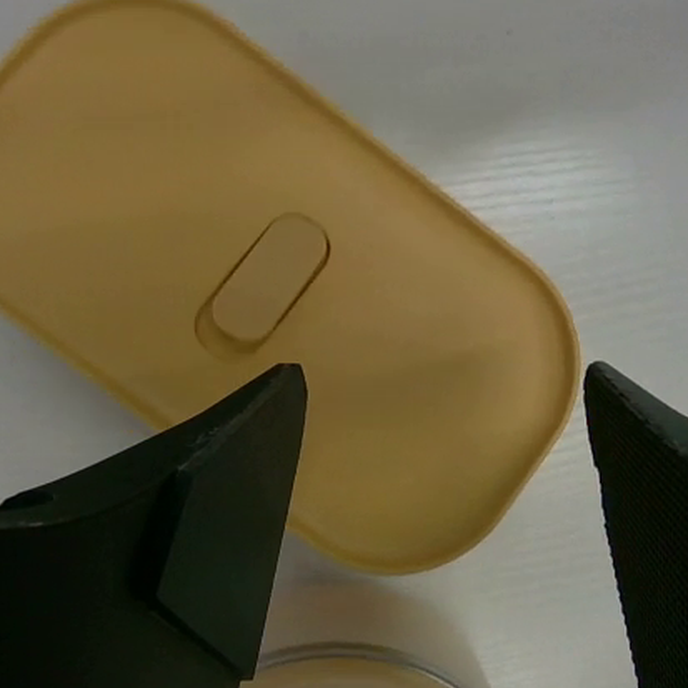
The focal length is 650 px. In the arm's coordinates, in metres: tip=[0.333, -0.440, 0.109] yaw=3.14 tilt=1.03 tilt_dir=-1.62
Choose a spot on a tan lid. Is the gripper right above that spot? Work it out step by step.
Tan lid: pixel (154, 197)
Spot straight below the gripper: (430, 385)
Gap right in the picture: about -0.079 m
Gap up in the picture: about 0.053 m
Picture right, in the arm's axes = (cos(yaw), sin(yaw)) = (cos(3.14), sin(3.14)) = (-1.000, 0.002)
Picture up, in the arm's axes = (-sin(yaw), cos(yaw)) = (-0.002, -1.000)
Move = gap right * picture right + gap up * picture up = -0.079 * (-1.000, 0.002) + 0.053 * (-0.002, -1.000) = (0.079, -0.053) m
Goal = tip + move = (0.333, -0.440) + (0.079, -0.053) = (0.412, -0.493) m
Length of the move = sqrt(0.079^2 + (-0.053)^2) = 0.095 m
Lined up (within 0.02 m)? 0.095 >= 0.02, so no
